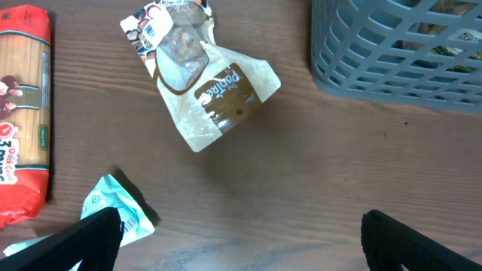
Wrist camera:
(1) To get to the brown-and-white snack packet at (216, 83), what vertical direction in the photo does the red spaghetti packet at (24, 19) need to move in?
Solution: down
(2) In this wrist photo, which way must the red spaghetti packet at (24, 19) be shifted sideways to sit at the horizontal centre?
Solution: right
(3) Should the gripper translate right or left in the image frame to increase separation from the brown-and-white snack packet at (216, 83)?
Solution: right
